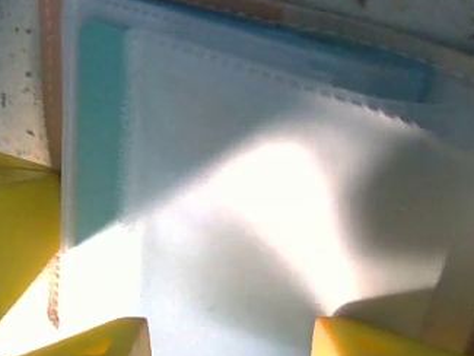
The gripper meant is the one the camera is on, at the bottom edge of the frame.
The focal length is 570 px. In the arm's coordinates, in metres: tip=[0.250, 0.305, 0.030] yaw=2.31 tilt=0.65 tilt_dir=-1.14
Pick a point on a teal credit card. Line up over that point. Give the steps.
Teal credit card: at (98, 130)
Going straight down, the gripper lands at: (269, 314)
Offset right in the picture: about -0.040 m
Offset up in the picture: about 0.027 m
Picture right, in the arm's axes = (cos(yaw), sin(yaw)) = (cos(2.31), sin(2.31)) = (-0.674, 0.739)
Picture up, in the arm's axes = (-sin(yaw), cos(yaw)) = (-0.739, -0.674)
Move = offset right * picture right + offset up * picture up = -0.040 * (-0.674, 0.739) + 0.027 * (-0.739, -0.674) = (0.007, -0.048) m
New position = tip + move = (0.250, 0.305) + (0.007, -0.048) = (0.257, 0.257) m
Length of the move = sqrt(0.007^2 + (-0.048)^2) = 0.049 m
Lined up already (within 0.02 m)? 0.049 >= 0.02, so no
